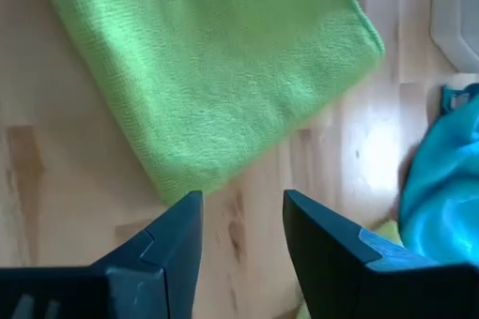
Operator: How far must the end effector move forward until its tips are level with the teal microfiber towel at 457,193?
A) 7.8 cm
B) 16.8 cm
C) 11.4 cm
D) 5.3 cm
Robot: B
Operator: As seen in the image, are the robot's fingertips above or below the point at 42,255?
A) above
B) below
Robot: A
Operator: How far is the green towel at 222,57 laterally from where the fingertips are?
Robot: left: 0.7 cm
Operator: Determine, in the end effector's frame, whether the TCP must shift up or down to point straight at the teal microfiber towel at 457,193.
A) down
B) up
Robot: A
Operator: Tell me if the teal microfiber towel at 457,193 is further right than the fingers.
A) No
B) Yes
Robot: B
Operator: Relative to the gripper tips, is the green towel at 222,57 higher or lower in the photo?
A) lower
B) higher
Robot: B
